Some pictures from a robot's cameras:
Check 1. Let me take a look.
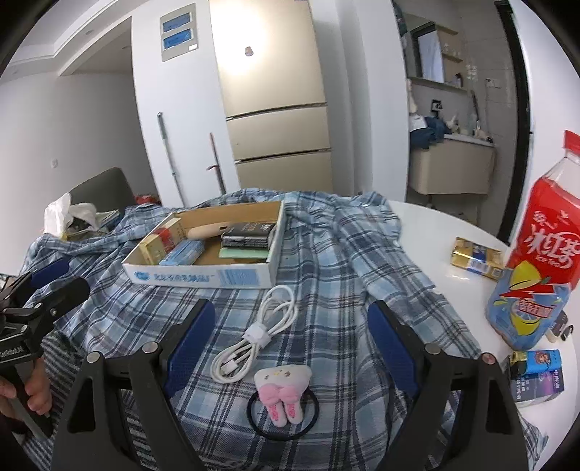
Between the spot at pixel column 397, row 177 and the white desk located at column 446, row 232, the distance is 104.7 centimetres.
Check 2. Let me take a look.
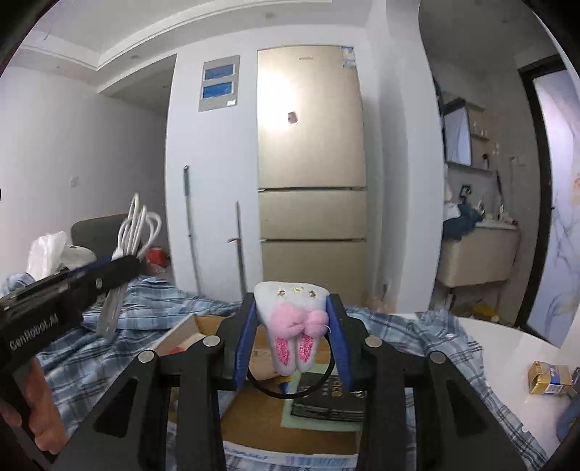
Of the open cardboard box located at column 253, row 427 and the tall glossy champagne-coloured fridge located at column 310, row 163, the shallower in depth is the open cardboard box.
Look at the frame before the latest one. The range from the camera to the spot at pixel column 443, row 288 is 22.2 centimetres.
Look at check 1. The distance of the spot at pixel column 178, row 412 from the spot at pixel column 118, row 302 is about 21.1 centimetres.
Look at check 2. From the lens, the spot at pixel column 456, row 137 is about 143.5 centimetres away.
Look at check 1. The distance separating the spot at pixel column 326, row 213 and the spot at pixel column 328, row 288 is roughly 14.6 centimetres.
